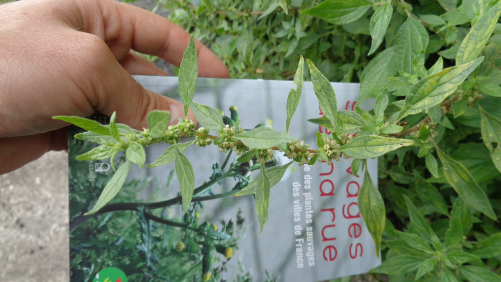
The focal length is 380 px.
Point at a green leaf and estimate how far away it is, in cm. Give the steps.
Position in the image: (372, 210)
Edges: (365, 170), (378, 257)
Span in the image = sqrt((378 - 365)^2 + (257 - 170)^2) = 88 px
Real span ≈ 4.2 cm
Depth = focal length * real span / span in the image = 380 * 4.2 / 88 = 18.1 cm
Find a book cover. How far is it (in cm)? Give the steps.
Position in the image: (221, 216)
Edges: (70, 221), (376, 178)
Span in the image = sqrt((376 - 70)^2 + (221 - 178)^2) = 309 px
Real span ≈ 18.8 cm
Depth = focal length * real span / span in the image = 380 * 18.8 / 309 = 23.1 cm
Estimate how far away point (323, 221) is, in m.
0.251
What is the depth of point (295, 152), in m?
0.155
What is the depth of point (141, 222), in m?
0.221
